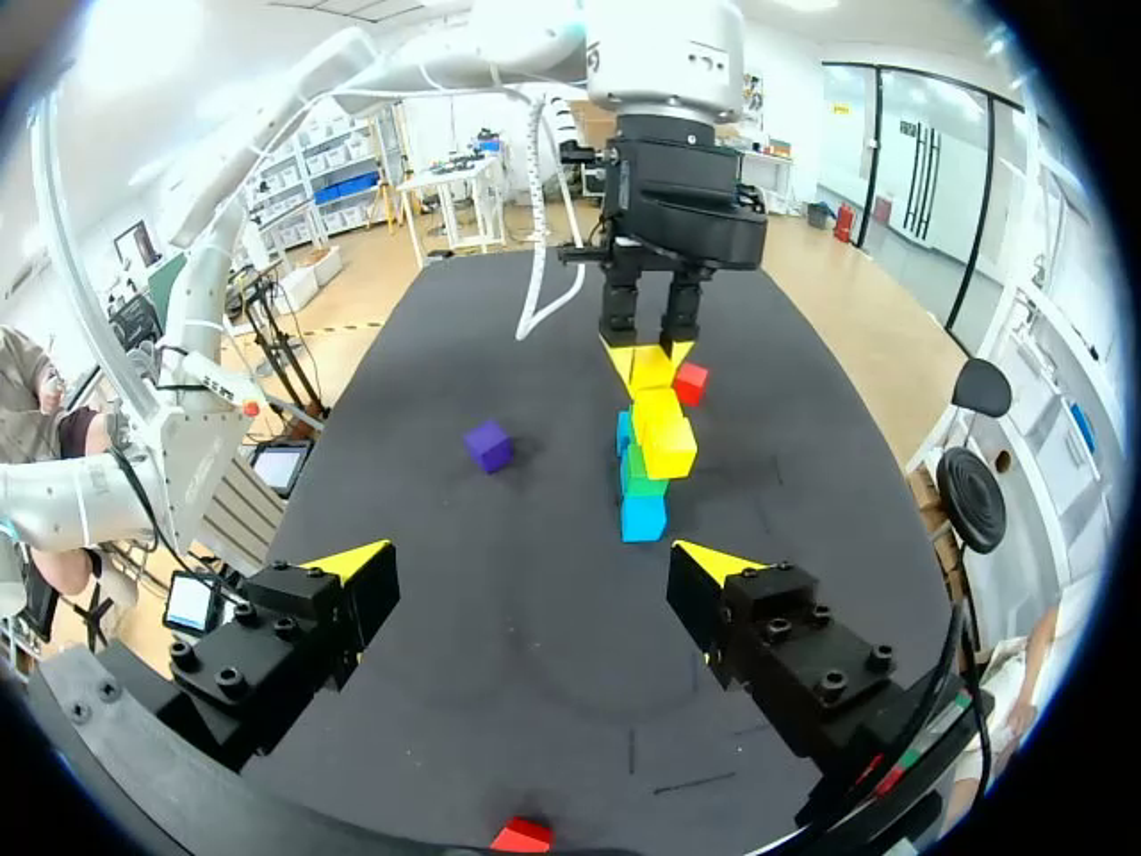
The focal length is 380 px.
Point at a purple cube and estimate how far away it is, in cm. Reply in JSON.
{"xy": [489, 443], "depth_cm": 33.0}
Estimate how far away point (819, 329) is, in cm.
173.7
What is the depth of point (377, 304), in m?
2.23
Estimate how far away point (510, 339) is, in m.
0.49
